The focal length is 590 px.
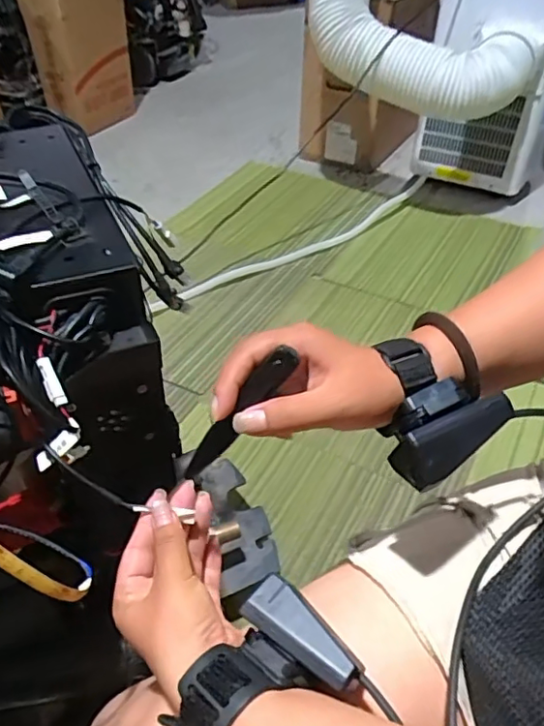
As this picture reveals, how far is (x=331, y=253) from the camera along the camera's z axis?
1549 mm

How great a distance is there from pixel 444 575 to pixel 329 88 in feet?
5.784

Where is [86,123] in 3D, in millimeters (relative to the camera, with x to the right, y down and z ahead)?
(-742, -949, 2404)

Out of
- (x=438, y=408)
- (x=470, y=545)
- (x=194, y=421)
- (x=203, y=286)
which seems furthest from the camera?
(x=203, y=286)

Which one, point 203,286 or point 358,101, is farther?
point 358,101

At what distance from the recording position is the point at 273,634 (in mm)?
302

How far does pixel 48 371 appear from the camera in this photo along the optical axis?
1.155 feet

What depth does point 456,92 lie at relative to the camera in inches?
57.53

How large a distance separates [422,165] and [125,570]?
5.585 feet

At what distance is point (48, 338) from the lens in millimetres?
358

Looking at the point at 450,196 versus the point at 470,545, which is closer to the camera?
the point at 470,545

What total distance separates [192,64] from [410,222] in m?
1.542

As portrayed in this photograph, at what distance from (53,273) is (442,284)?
4.025 feet

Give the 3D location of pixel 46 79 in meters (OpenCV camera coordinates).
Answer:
(-0.790, -0.986, 2.117)

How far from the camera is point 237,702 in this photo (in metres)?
0.265

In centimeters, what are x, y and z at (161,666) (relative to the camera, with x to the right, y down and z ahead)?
(-5.8, 15.9, 29.5)

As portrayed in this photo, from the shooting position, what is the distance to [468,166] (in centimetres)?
173.7

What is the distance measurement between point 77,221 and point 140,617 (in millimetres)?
270

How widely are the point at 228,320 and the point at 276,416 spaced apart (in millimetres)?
1055

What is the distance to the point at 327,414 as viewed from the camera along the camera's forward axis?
0.311m

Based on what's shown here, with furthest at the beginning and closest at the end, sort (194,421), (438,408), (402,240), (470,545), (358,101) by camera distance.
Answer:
(358,101) → (402,240) → (194,421) → (470,545) → (438,408)

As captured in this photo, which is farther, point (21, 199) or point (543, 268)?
point (21, 199)

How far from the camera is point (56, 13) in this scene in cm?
175.1
